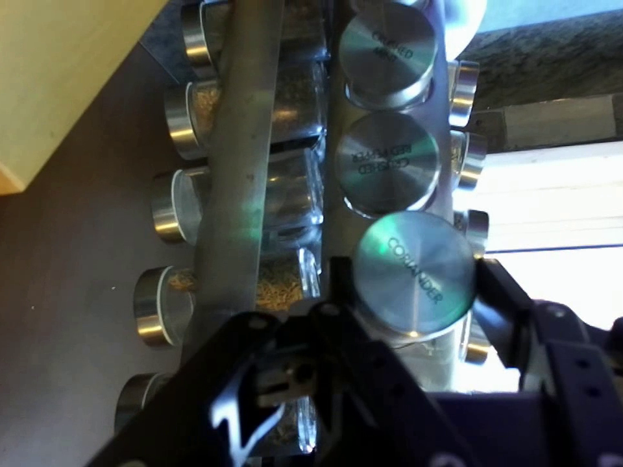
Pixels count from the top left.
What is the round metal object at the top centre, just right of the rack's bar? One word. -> Lid
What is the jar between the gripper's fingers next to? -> It is next to the jar marked crushed red pepper.
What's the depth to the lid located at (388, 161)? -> 0.172 m.
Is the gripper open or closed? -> Partly open, around a jar
